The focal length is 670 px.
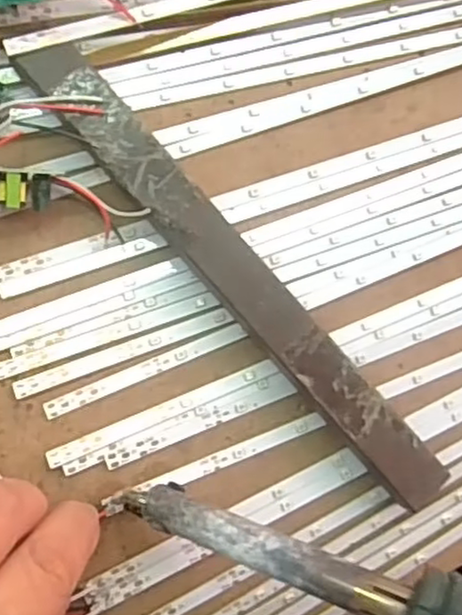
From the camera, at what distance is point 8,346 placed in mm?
238

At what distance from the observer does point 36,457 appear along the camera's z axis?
239mm

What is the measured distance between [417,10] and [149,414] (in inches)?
7.64

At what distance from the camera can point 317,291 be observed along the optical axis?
0.257 metres

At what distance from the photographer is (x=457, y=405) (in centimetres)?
26.4

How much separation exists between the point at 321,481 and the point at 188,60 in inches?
6.66

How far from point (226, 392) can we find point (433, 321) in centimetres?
8.7

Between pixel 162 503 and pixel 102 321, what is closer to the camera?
pixel 162 503

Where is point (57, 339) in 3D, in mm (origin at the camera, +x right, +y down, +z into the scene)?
(-62, 11, 241)

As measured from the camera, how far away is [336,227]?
0.854 ft

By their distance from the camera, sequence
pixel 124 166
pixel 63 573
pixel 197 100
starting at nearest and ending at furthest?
1. pixel 63 573
2. pixel 124 166
3. pixel 197 100

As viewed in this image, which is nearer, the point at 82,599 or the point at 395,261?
the point at 82,599

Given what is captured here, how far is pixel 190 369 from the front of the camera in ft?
0.818

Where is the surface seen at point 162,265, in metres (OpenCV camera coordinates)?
(-0.026, -0.016, 0.249)

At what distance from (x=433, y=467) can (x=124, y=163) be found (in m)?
0.156

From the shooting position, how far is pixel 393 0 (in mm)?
265

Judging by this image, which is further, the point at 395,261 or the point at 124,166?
the point at 395,261

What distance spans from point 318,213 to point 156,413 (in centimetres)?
9.8

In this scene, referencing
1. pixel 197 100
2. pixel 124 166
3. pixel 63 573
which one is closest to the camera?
pixel 63 573

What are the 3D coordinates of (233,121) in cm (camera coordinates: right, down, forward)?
(0.1, -7.3, 25.7)

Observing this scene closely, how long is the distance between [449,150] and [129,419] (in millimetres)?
166

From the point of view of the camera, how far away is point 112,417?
9.61 inches

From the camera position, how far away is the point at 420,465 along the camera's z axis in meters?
0.244
